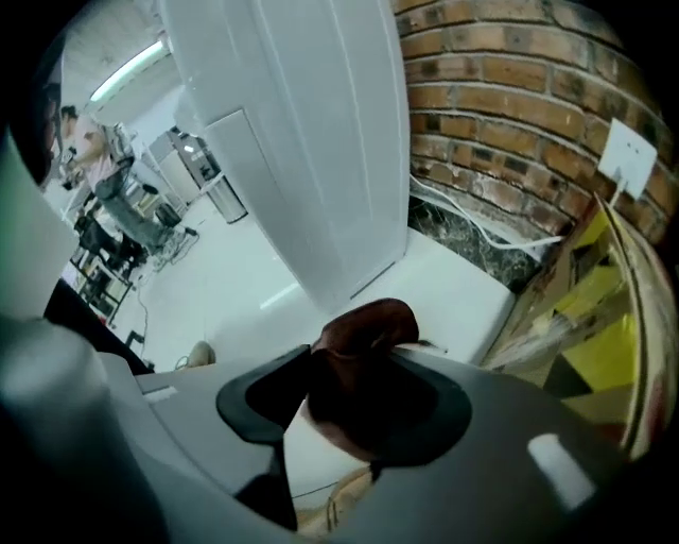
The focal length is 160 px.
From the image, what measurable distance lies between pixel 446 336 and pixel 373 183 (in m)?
0.336

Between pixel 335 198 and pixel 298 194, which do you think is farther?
pixel 335 198

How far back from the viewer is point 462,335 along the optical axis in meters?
0.282

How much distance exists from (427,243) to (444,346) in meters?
0.303

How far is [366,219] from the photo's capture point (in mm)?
279

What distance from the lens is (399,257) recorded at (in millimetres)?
435

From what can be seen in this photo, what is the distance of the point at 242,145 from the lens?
117 mm

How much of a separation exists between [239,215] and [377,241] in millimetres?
1027

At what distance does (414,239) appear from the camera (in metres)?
0.480

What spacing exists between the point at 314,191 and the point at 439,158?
13.31 inches

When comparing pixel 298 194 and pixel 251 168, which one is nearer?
pixel 251 168

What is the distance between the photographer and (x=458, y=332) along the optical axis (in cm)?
28.8

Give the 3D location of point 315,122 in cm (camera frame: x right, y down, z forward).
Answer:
(-3.0, -16.2, 14.1)

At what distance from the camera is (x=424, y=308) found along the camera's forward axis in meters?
0.344

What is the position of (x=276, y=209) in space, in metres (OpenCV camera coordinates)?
(-0.080, -0.070, 0.179)

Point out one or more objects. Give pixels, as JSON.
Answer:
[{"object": "dark reddish-brown cloth", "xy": [361, 329]}]

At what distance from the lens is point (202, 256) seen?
2.599 ft

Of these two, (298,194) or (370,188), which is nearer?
(298,194)
